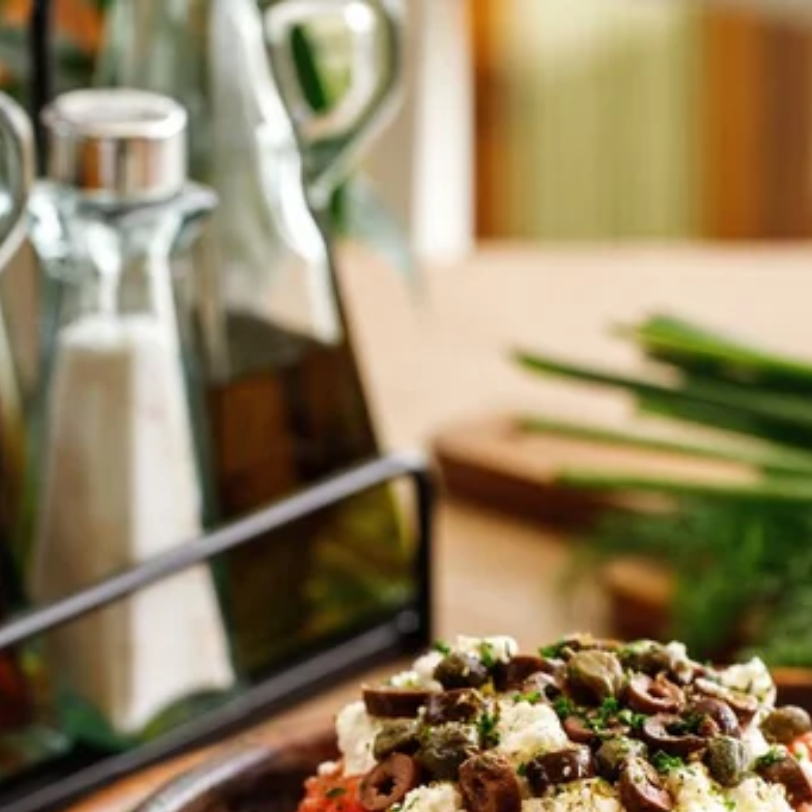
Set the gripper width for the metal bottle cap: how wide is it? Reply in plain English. Something like 2.9 centimetres.
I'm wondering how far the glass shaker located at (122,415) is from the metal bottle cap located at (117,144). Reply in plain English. 5.6 centimetres or so.
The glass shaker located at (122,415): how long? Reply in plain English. My estimate is 13.4 centimetres.
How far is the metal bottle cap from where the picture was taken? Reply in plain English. I'd estimate 72.3 centimetres.
